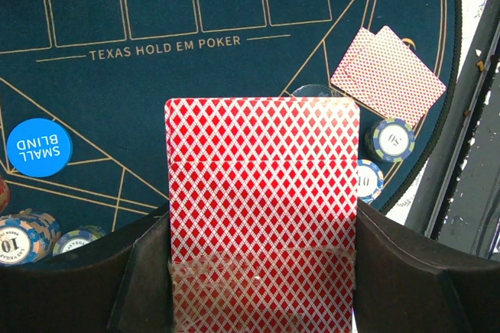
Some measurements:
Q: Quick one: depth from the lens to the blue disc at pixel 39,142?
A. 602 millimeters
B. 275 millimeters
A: B. 275 millimeters
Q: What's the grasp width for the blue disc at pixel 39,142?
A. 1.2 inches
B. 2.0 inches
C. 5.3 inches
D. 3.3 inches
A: B. 2.0 inches
